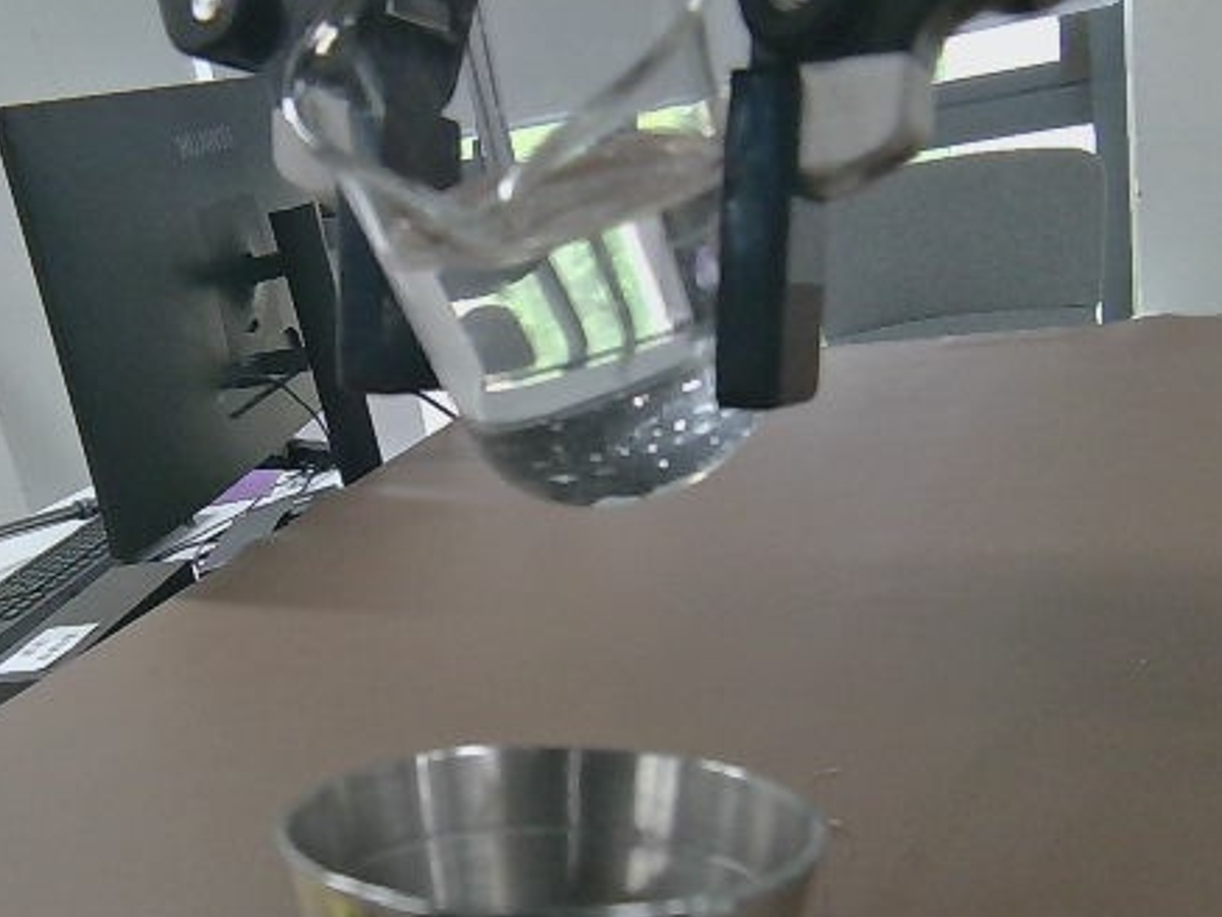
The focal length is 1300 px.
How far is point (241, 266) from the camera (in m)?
1.134
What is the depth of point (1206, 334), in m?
1.014
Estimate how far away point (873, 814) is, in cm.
50.9
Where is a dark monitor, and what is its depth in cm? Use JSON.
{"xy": [163, 219], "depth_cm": 101.5}
